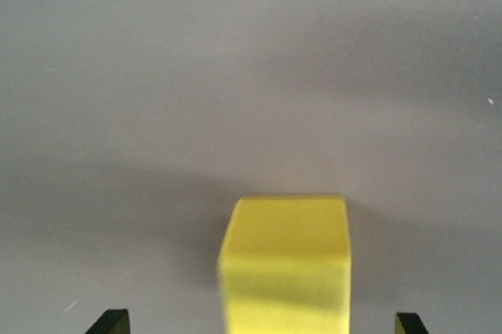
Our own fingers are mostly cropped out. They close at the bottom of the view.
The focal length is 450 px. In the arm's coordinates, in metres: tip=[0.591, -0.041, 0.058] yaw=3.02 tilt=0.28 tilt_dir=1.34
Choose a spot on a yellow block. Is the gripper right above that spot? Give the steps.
Yellow block: pixel (284, 277)
Spot straight below the gripper: (268, 307)
Error right in the image ≈ 0.006 m
Error up in the image ≈ 0.013 m
Image right, in the arm's axes = (cos(yaw), sin(yaw)) = (cos(3.02), sin(3.02)) = (-0.993, 0.121)
Image up, in the arm's axes = (-sin(yaw), cos(yaw)) = (-0.121, -0.993)
Move = error right · image right + error up · image up = 0.006 · (-0.993, 0.121) + 0.013 · (-0.121, -0.993) = (-0.008, -0.012) m
Target = tip + move = (0.591, -0.041) + (-0.008, -0.012) = (0.583, -0.053) m
Distance to move = √((-0.008)² + (-0.012)²) = 0.014 m
Lined up (within 0.02 m)? 0.014 < 0.02, so yes
